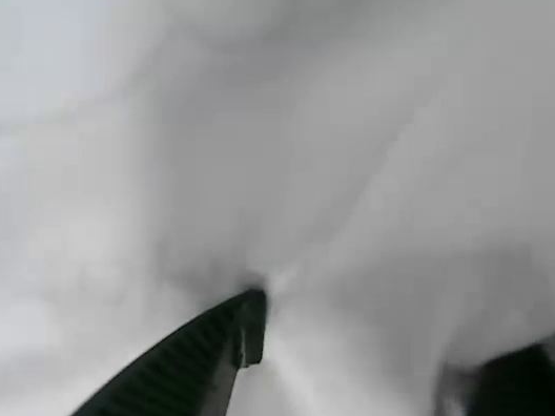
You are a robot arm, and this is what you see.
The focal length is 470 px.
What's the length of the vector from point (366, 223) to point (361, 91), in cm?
roughly 2.8cm
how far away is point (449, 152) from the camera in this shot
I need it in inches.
3.8in, roughly.
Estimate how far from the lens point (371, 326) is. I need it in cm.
The depth is 11.1cm.
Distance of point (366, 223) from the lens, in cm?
About 10.3cm from the camera.
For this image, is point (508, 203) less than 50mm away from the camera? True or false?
False
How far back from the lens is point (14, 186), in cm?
Roughly 11.4cm.
